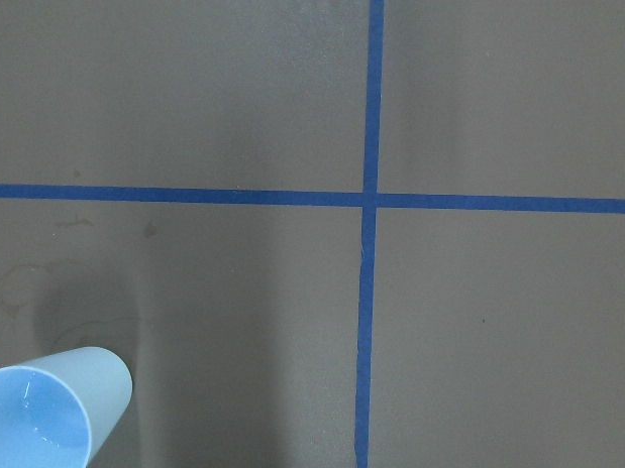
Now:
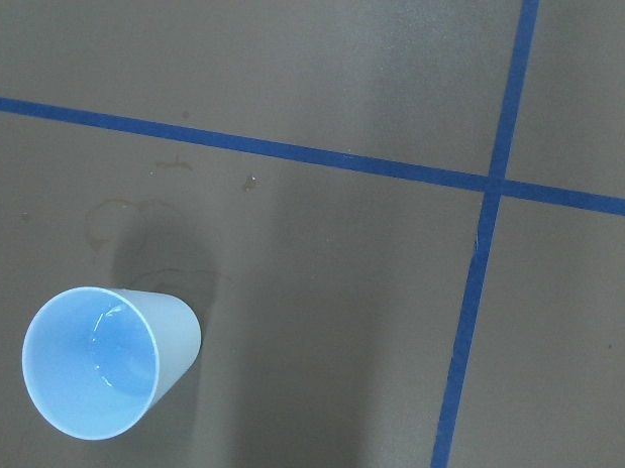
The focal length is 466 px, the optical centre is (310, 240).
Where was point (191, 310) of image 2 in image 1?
[117, 356]
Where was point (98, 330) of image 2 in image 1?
[29, 395]
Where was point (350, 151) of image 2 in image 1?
[239, 187]
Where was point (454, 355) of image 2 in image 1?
[359, 352]
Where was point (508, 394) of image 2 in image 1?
[408, 376]
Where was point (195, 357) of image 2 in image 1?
[129, 398]
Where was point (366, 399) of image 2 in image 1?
[290, 404]
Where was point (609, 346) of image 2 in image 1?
[483, 320]
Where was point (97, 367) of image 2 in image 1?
[36, 429]
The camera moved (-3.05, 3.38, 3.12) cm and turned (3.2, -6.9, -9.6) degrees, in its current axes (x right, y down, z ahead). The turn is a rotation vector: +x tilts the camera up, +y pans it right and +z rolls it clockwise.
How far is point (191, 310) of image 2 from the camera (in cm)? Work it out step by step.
In image 1: (117, 356)
Lens distortion: small
Corrected for the turn = (117, 356) rotated by (-3.2, 6.9, 9.6) degrees = (160, 350)
Shift in y = 350 - 310 = 40 px
Pixels from centre = 350 - 240 = 110 px
Depth = (focal length * move down - pixels from centre * move ahead) / shift = (466 * 3.38 - 110 * 3.12) / 40 = (1575.08 - 343.2) / 40 = 1231.88 / 40 = 30.8 cm
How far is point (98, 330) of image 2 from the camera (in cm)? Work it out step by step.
In image 1: (29, 395)
Lens distortion: small
Corrected for the turn = (29, 395) rotated by (-3.2, 6.9, 9.6) degrees = (74, 371)
Shift in y = 371 - 330 = 41 px
Pixels from centre = 371 - 240 = 131 px
Depth = (focal length * move down - pixels from centre * move ahead) / shift = (466 * 3.38 - 131 * 3.12) / 41 = (1575.08 - 408.72) / 41 = 1166.36 / 41 = 28.4 cm
